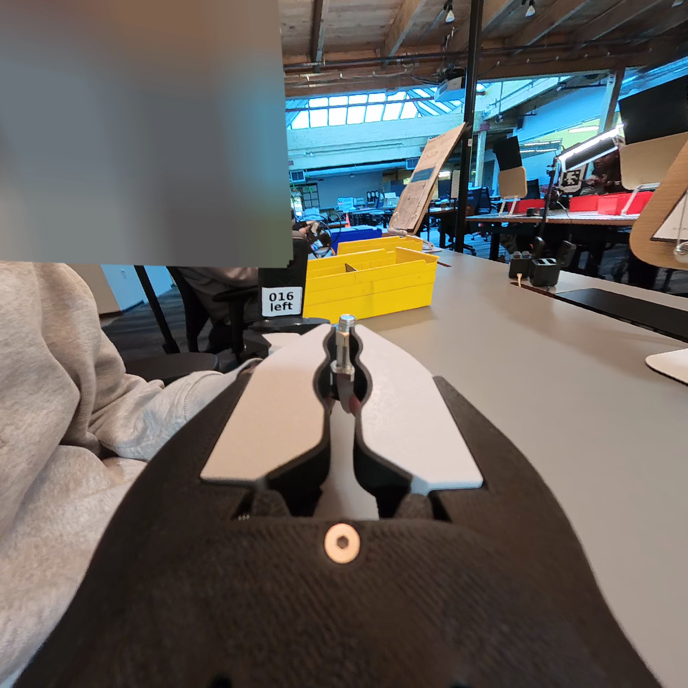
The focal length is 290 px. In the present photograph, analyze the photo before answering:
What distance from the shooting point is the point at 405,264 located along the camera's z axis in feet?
1.846

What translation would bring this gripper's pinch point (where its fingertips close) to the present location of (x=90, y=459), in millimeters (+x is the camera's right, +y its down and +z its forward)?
(-230, 112, 116)

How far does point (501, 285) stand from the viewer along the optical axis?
0.714 meters

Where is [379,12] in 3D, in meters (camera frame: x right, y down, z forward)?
(0.507, -4.757, 4.144)

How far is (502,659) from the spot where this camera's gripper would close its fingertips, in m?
0.120

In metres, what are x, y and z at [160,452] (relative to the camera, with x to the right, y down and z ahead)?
(-0.045, 0.026, 0.070)

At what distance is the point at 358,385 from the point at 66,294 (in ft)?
1.085

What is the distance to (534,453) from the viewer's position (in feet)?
0.835

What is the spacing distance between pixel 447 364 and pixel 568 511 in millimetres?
220

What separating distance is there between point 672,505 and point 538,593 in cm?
26.6

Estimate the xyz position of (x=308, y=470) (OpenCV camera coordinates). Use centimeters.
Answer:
(-0.9, 3.1, 7.0)

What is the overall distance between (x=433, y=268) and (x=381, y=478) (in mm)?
569

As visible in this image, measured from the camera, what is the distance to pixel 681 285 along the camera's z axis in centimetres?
213.8

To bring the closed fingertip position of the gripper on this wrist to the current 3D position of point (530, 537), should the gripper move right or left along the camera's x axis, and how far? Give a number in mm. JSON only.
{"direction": "right", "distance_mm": 36}

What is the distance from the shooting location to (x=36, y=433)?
0.211 m

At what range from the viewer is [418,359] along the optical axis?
42.7 centimetres

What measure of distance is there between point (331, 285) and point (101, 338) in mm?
346

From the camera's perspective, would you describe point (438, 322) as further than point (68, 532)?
Yes

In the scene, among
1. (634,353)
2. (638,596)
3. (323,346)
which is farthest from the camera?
(634,353)

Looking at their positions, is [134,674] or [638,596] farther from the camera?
[638,596]

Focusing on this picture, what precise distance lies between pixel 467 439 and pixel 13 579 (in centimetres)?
26.2

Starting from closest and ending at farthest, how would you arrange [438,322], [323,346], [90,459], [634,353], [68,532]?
1. [323,346]
2. [68,532]
3. [90,459]
4. [634,353]
5. [438,322]

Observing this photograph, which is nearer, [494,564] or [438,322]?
[494,564]

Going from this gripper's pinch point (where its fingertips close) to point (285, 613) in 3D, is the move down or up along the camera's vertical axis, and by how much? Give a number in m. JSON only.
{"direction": "down", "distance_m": 0.047}

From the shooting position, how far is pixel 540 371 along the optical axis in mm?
366

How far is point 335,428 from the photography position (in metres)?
0.312

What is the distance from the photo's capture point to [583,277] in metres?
0.702
